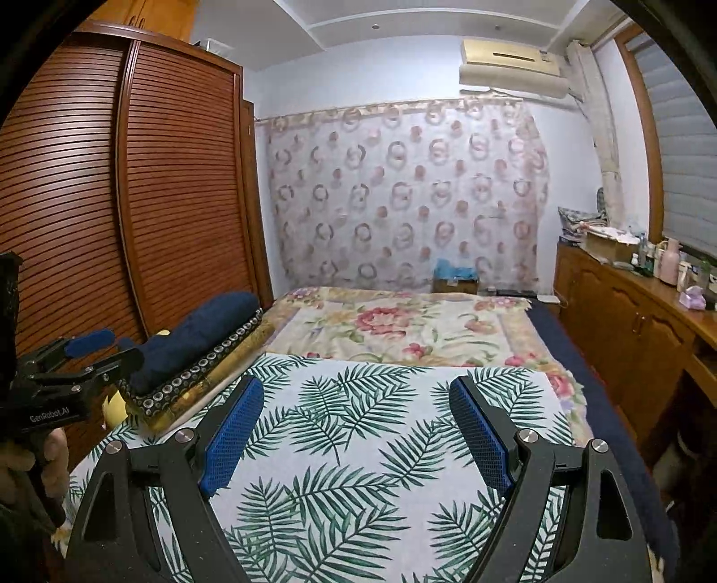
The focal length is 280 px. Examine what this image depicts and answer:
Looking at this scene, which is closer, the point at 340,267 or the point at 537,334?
the point at 537,334

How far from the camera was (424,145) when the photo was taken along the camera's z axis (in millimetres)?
1716

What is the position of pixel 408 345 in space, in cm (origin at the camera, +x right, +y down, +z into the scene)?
(18.3, 13.6, 102.9)

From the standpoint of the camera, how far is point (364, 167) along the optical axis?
6.115ft

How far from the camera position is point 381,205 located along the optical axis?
1949 mm

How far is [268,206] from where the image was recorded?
2135 mm

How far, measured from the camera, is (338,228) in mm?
2079

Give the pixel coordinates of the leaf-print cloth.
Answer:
[359,449]

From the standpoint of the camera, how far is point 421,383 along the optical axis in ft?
1.392

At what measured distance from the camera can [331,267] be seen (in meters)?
2.206

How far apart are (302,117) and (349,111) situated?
14.69 inches

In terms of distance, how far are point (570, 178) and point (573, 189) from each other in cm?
8.9

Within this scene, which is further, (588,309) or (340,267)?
(340,267)

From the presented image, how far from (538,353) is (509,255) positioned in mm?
1188

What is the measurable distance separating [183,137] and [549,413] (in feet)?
4.172

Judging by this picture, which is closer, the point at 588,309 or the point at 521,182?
the point at 588,309

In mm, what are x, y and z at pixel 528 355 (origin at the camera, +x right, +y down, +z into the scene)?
(608, 167, 871)

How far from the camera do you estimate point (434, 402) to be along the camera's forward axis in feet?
1.258
